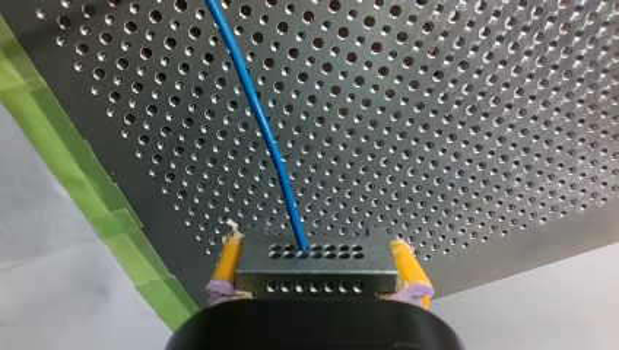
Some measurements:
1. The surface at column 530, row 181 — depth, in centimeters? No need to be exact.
Roughly 42cm.
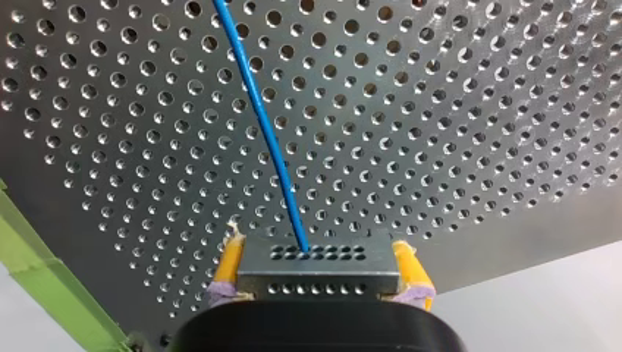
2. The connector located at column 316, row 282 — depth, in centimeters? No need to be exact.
Roughly 11cm.
